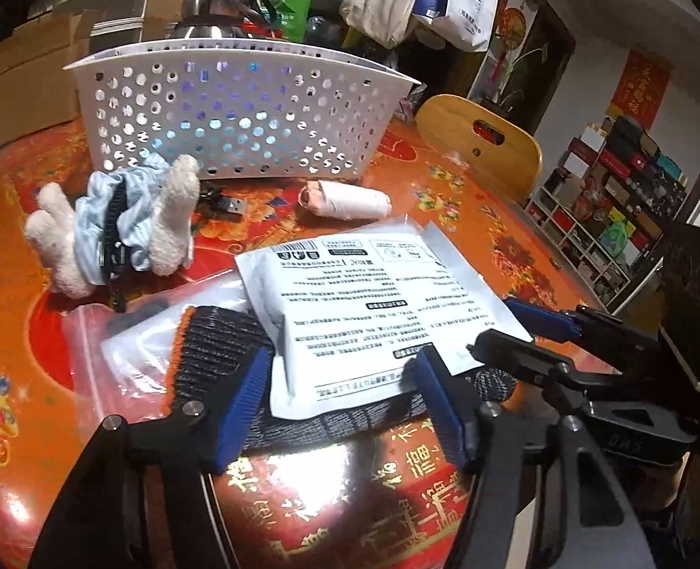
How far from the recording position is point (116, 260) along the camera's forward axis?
0.120 metres

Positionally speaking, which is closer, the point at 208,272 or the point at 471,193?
the point at 208,272

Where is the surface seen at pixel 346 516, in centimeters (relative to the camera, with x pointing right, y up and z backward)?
(-0.1, -10.7, -10.5)

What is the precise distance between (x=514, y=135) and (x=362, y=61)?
55.3 cm

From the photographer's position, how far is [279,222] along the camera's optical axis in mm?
225

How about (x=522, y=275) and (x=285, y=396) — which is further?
(x=522, y=275)

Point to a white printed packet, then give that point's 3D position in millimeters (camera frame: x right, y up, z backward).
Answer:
(379, 306), at (14, -11, -147)

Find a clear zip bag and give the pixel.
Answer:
(124,354)

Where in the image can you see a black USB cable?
(227, 205)

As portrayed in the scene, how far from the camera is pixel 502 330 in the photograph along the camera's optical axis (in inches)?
6.37

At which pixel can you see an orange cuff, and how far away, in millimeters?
(215,344), 112 millimeters

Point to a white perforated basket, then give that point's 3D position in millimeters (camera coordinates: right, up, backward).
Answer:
[235, 114], at (-84, 125, -179)

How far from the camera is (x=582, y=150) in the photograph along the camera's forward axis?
1808 millimetres

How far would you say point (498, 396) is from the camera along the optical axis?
6.01 inches

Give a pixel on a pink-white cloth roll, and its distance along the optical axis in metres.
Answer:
[350, 200], 0.227 metres

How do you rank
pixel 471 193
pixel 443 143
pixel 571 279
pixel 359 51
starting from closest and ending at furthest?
pixel 571 279 → pixel 471 193 → pixel 443 143 → pixel 359 51

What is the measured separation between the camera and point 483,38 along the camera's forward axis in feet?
2.174

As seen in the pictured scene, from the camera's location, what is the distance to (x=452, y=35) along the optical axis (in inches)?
24.42

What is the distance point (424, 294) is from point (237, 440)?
12.5cm

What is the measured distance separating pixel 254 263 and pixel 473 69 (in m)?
2.341

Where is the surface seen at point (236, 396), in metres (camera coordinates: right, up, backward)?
(-0.034, -0.034, -0.080)

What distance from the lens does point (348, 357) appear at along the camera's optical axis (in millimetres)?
119

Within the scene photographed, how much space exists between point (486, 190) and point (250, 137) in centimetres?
37.6
